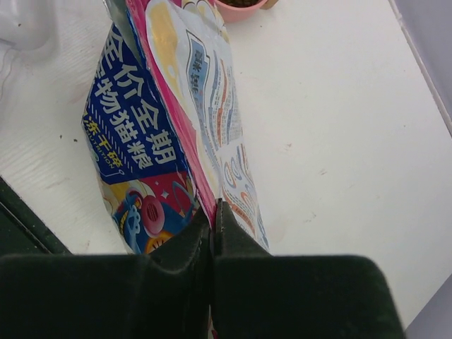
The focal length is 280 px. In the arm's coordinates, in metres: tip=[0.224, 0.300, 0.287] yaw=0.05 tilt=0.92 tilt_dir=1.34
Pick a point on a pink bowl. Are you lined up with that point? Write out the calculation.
Pink bowl: at (231, 14)
Spot straight below the gripper: (160, 184)
Gap right in the picture: about 0.093 m
Gap up in the picture: about 0.240 m
Picture right, in the arm's axes = (cos(yaw), sin(yaw)) = (cos(0.05), sin(0.05)) = (0.999, 0.050)
Picture up, in the arm's axes = (-sin(yaw), cos(yaw)) = (-0.050, 0.999)
Move = gap right * picture right + gap up * picture up = 0.093 * (0.999, 0.050) + 0.240 * (-0.050, 0.999) = (0.081, 0.244) m
Goal = tip + move = (0.224, 0.300) + (0.081, 0.244) = (0.305, 0.544) m
Distance to move = sqrt(0.081^2 + 0.244^2) = 0.257 m
Lined up (within 0.02 m)? 0.257 >= 0.02, so no
